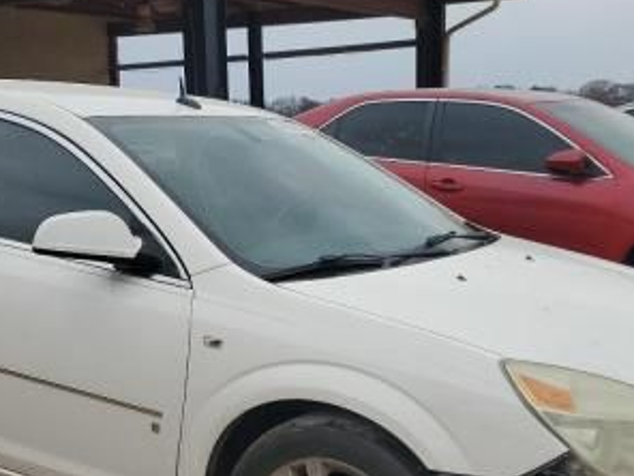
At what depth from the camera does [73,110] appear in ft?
12.4

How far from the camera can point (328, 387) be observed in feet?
9.68

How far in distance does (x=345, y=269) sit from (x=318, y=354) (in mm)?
454

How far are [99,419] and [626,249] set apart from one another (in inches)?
168

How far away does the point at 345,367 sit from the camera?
2959 millimetres

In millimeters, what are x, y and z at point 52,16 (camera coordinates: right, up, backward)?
(-4622, 3850, -20170)

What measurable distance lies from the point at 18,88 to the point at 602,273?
2116mm

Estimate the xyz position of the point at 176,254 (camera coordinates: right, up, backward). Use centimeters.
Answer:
(-41, -5, -332)

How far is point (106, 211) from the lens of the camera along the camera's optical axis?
137 inches

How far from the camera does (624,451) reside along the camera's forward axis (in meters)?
2.75

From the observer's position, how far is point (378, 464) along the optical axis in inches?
112

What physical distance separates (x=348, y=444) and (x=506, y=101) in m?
4.89

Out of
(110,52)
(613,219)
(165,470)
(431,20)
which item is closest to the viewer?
(165,470)

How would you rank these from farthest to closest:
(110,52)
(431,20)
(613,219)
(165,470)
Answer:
(110,52) → (431,20) → (613,219) → (165,470)

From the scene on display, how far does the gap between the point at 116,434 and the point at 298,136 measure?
153 cm

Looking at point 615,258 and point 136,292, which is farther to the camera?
point 615,258

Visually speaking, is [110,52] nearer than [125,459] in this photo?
No

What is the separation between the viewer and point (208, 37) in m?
12.7

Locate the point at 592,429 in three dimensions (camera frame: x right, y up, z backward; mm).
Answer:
(659, -460, -2743)

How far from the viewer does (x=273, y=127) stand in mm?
4336

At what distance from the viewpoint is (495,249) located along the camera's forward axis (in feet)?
13.1

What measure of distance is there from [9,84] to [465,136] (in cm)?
390

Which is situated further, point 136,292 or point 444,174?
point 444,174
